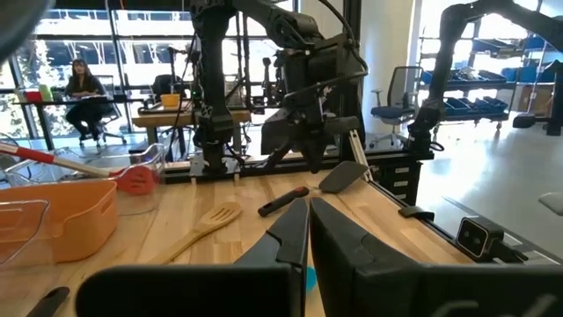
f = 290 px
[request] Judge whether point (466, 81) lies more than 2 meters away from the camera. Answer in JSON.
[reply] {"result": true}
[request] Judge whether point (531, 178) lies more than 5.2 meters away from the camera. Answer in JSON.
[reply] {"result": false}
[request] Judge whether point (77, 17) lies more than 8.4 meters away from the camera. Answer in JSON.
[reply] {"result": false}
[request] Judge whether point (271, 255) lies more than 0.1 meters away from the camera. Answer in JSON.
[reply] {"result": false}
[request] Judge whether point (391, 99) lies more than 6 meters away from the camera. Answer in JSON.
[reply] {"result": false}
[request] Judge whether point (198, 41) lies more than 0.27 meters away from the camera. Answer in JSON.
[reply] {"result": true}
